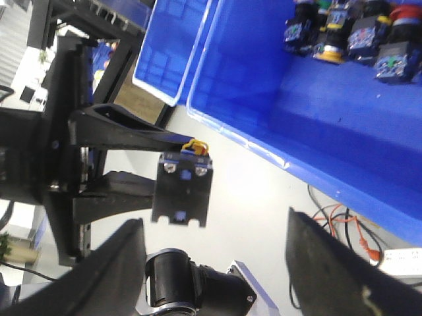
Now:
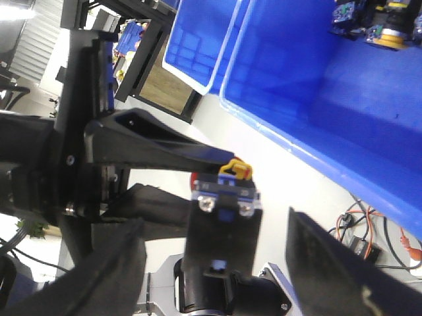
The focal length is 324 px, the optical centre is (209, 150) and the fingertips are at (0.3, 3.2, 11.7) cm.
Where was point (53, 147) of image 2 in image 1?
[40, 132]
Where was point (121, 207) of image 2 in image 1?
[98, 186]
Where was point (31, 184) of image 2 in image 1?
[23, 162]
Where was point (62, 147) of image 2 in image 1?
[49, 132]
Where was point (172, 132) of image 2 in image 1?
[142, 122]
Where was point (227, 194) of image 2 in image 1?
[186, 161]
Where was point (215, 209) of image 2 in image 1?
[177, 171]
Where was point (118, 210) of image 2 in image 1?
[96, 189]
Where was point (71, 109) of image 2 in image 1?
[57, 102]
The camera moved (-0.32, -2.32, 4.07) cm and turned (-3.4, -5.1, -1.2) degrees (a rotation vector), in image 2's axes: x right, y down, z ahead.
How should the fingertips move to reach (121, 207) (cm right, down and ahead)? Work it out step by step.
In image 1: (98, 186)
Lens distortion: small
Without the rotation = (98, 186) rotated by (3.4, 5.1, 1.2) degrees = (129, 164)
Parallax in y = 164 - 207 = -43 px
Pixels from centre = 164 - 150 = 14 px
Depth = (focal length * move down - pixels from centre * move ahead) / parallax = (324 * (-2.32) - 14 * 4.07) / (-43) = (-751.68 - 56.98) / (-43) = -808.66 / (-43) = 18.8 cm
Right of the camera = (x - centre x) * depth / focal length = (121 - 209) * 18.8 / 324 = -5.1 cm
Down from the camera = (y - centre y) * depth / focal length = (207 - 150) * 18.8 / 324 = 3.3 cm
From the fingertips = (right, down, depth) - fingertips = (-5.1, 3.3, 18.8) - (0.3, 3.2, 11.7) = (-5.4, 0.1, 7.1) cm
Would closing now pinch that exact spot? no
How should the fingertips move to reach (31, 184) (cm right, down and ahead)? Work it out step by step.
In image 1: (23, 162)
Lens distortion: small
Without the rotation = (23, 162) rotated by (3.4, 5.1, 1.2) degrees = (60, 139)
Parallax in y = 139 - 184 = -45 px
Pixels from centre = 139 - 150 = -11 px
Depth = (focal length * move down - pixels from centre * move ahead) / parallax = (324 * (-2.32) - (-11) * 4.07) / (-45) = (-751.68 - (-44.77)) / (-45) = -706.91 / (-45) = 15.7 cm
Right of the camera = (x - centre x) * depth / focal length = (31 - 209) * 15.7 / 324 = -8.6 cm
Down from the camera = (y - centre y) * depth / focal length = (184 - 150) * 15.7 / 324 = 1.6 cm
From the fingertips = (right, down, depth) - fingertips = (-8.6, 1.6, 15.7) - (0.3, 3.2, 11.7) = (-8.9, -1.6, 4.0) cm
Would closing now pinch that exact spot? no
